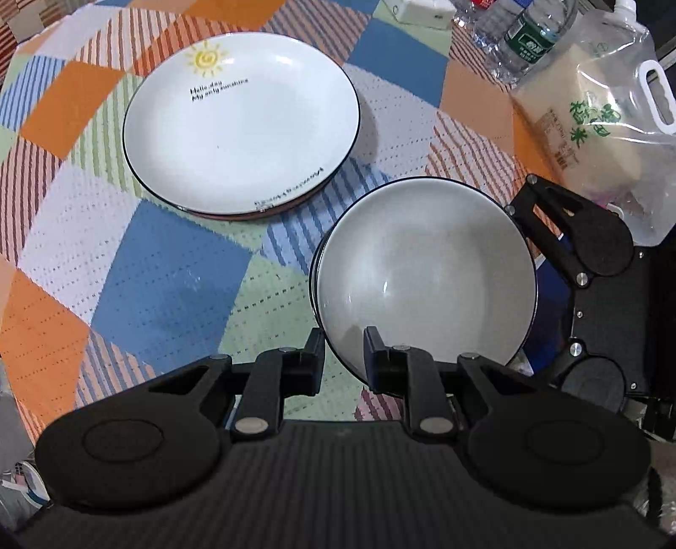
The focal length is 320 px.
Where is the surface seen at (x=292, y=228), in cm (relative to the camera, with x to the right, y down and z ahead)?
(-4.2, -2.8, 27.0)

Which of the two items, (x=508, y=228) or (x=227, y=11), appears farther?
(x=227, y=11)

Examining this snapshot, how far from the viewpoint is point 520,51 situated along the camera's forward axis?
1.064ft

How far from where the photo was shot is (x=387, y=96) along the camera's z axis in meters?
0.33

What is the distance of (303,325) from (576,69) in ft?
1.44

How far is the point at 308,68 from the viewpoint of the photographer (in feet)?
0.86

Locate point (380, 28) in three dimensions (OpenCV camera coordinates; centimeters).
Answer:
(5.5, -33.0, 35.5)

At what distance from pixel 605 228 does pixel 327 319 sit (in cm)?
17.6

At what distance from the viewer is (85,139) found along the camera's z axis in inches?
9.07

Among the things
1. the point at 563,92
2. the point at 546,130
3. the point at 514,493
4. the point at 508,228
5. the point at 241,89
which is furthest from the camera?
the point at 546,130

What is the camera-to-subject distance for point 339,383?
0.821 feet

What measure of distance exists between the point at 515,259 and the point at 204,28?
422 millimetres

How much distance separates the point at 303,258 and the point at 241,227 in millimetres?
60

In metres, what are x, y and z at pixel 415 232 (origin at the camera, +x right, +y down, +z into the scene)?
(0.044, -0.017, 0.184)

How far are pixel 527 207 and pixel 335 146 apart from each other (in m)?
0.16

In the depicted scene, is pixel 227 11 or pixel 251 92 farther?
pixel 227 11

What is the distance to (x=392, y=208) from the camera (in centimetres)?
17.7

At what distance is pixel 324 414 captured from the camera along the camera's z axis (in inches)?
9.53

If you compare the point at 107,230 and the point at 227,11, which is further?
the point at 227,11

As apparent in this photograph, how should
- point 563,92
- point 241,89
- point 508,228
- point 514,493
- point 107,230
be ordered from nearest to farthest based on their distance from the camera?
point 514,493 < point 508,228 < point 107,230 < point 241,89 < point 563,92

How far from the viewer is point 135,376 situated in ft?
0.69

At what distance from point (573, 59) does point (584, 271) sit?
0.33m

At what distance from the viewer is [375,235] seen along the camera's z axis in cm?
18.2
